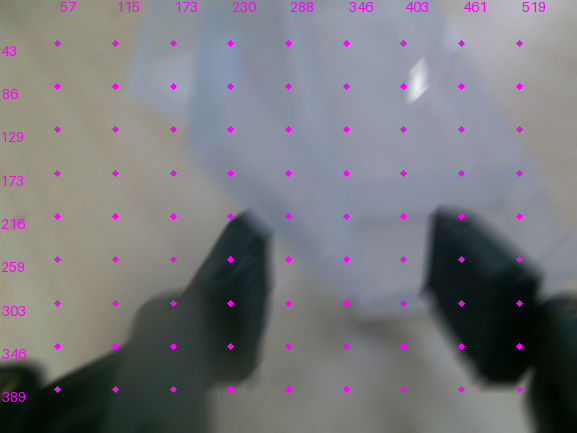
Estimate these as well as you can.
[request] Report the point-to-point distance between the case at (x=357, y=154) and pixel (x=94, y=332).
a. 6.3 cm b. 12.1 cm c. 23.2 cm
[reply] b. 12.1 cm
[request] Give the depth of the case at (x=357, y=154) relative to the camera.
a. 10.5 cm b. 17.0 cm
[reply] b. 17.0 cm
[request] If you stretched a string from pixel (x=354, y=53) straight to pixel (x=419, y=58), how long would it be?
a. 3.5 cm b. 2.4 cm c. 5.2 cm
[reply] a. 3.5 cm
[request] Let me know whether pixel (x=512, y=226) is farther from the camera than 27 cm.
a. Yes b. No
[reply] b. No
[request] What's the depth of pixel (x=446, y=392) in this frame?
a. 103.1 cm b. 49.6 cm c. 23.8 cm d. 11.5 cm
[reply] d. 11.5 cm
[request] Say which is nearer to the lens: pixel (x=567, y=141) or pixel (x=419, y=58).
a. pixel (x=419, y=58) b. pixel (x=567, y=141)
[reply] b. pixel (x=567, y=141)
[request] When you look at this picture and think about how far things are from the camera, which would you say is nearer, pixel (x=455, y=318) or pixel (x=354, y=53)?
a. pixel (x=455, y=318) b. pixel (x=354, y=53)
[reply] a. pixel (x=455, y=318)
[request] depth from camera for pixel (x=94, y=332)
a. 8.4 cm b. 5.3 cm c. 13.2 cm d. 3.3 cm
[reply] c. 13.2 cm
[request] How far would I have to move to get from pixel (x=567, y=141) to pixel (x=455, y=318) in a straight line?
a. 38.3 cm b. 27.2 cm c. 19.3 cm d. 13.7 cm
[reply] d. 13.7 cm
